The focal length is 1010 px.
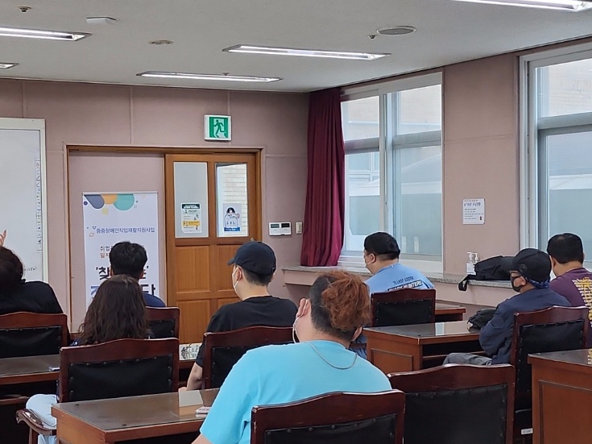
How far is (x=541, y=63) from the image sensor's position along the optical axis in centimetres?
777

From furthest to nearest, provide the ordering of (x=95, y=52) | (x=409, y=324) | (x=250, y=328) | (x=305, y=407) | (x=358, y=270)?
(x=358, y=270) > (x=95, y=52) > (x=409, y=324) > (x=250, y=328) > (x=305, y=407)

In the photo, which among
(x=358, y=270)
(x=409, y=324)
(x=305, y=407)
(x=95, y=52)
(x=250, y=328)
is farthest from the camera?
(x=358, y=270)

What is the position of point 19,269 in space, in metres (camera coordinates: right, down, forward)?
(-1.38, 0.24, 5.11)

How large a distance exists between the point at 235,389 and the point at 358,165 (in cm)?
766

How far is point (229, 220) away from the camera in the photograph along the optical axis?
10321mm

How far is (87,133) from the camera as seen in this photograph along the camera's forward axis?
951 cm

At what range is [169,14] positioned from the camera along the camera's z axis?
6.26 meters

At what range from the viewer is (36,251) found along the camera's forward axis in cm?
923

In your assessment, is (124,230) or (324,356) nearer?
(324,356)

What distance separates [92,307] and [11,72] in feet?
16.8

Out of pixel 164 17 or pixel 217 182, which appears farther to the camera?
pixel 217 182

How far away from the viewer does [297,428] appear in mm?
2400

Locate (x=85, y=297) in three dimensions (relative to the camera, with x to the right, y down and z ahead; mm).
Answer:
(-1990, 718, 9656)

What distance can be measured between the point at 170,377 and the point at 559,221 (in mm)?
4600

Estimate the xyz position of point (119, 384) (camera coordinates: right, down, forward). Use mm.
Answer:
(-672, 621, 3879)

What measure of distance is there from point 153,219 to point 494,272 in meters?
3.71

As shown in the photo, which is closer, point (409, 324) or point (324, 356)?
point (324, 356)

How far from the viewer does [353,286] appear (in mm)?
2736

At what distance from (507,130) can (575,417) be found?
389cm

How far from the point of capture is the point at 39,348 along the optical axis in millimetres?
4962

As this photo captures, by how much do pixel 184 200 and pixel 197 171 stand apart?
1.06ft

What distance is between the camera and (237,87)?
1005 centimetres
